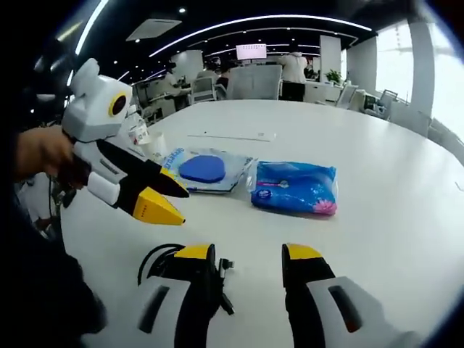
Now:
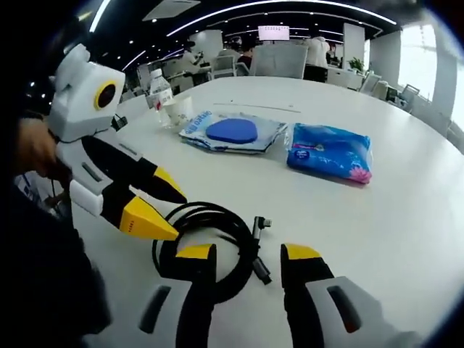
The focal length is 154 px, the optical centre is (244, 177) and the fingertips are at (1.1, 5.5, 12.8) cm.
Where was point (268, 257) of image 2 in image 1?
[231, 292]
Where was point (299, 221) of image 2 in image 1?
[262, 260]
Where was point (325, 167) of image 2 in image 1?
[288, 204]
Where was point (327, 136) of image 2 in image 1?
[290, 172]
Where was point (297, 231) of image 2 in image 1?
[261, 268]
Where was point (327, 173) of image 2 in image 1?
[291, 210]
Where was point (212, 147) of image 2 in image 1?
[183, 187]
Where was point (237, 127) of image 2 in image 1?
[207, 166]
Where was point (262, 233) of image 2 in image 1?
[226, 272]
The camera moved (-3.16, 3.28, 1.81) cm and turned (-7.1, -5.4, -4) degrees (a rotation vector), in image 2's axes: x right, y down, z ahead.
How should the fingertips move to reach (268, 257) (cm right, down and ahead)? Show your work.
Match in image 1: (231, 292)
Lens distortion: too large to triangulate
Depth ≈ 14.0 cm
Right of the camera ≈ 2.4 cm
Down from the camera ≈ 8.1 cm
Offset = (right, down, depth) - fingertips = (2.4, 8.1, 14.0) - (1.1, 5.5, 12.8) = (1.3, 2.6, 1.2) cm
Between the fingers? no
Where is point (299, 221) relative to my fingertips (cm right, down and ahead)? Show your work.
Match in image 1: (262, 260)
Lens distortion: too large to triangulate
Depth ≈ 16.4 cm
Right of the camera ≈ 6.3 cm
Down from the camera ≈ 5.1 cm
Offset = (right, down, depth) - fingertips = (6.3, 5.1, 16.4) - (1.1, 5.5, 12.8) = (5.2, -0.4, 3.6) cm
Between the fingers? no
